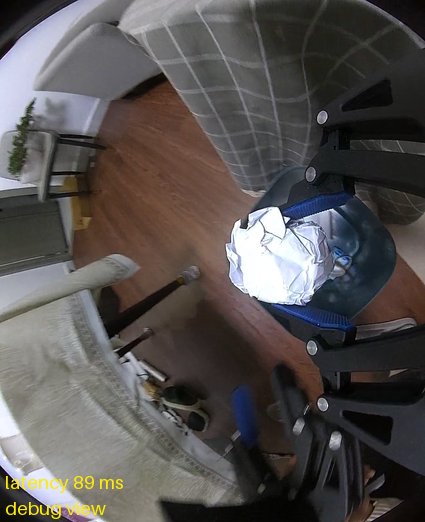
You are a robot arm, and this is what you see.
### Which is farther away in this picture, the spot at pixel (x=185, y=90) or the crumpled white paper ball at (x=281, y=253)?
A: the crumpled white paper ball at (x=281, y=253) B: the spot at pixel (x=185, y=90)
B

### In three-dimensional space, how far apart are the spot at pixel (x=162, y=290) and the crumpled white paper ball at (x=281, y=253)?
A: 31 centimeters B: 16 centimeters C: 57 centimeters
C

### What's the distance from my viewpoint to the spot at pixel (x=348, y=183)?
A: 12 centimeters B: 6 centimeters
B

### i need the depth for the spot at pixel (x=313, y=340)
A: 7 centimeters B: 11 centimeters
A

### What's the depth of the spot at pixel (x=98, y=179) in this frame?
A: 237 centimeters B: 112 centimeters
B

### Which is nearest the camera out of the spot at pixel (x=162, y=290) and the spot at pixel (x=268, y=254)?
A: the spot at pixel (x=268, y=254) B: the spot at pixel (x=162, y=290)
A

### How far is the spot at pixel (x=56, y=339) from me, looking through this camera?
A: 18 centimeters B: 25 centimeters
B

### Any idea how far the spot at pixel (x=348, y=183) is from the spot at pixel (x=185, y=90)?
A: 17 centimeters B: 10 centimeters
A

